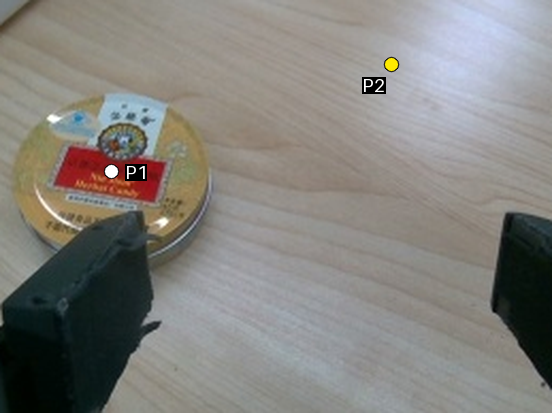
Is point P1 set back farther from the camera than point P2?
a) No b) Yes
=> a)
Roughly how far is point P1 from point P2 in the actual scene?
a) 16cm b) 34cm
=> a)
